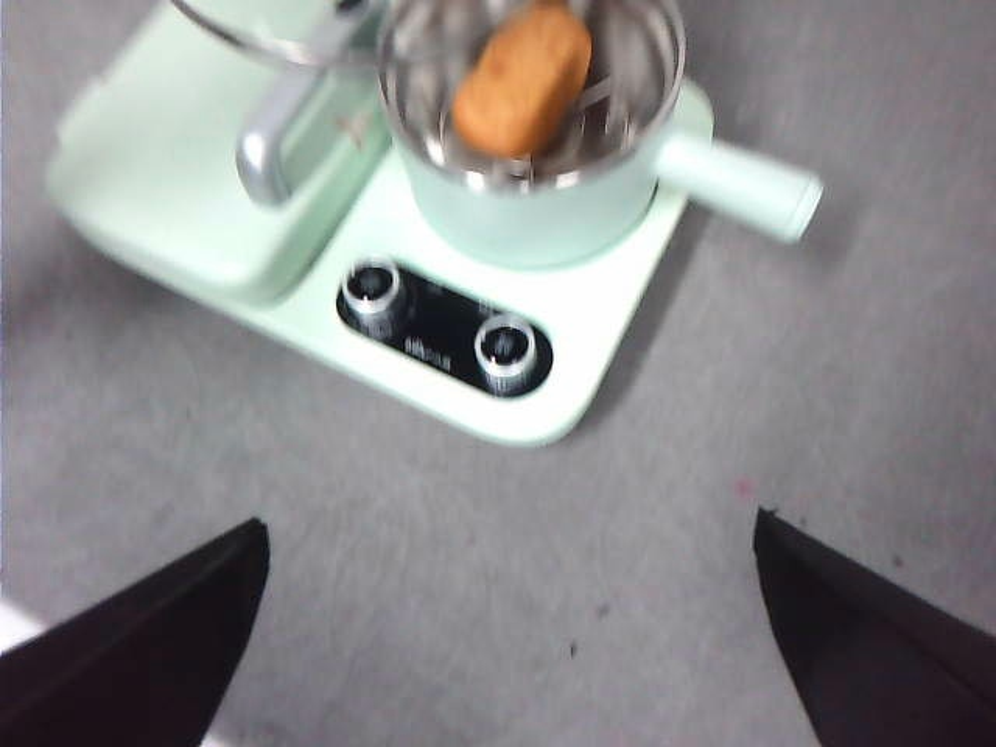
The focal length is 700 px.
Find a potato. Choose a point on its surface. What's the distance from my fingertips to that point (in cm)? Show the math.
Where the fingertips would meet: at (515, 539), depth ≈ 12.3 cm
Potato: at (522, 80), depth ≈ 35.2 cm
Ahead = object depth - fingertip depth = 35.2 - 12.3 = 22.9 cm
Right of the fingertips ≈ 0.5 cm
Down from the fingertips ≈ -17.5 cm
Straight-line distance = sqrt(ahead^2 + right^2 + down^2) = sqrt(22.9^2 + 0.5^2 + (-17.5)^2) = 28.8 cm
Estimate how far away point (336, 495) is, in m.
0.427
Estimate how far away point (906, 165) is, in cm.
48.1
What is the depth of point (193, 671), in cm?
9.9
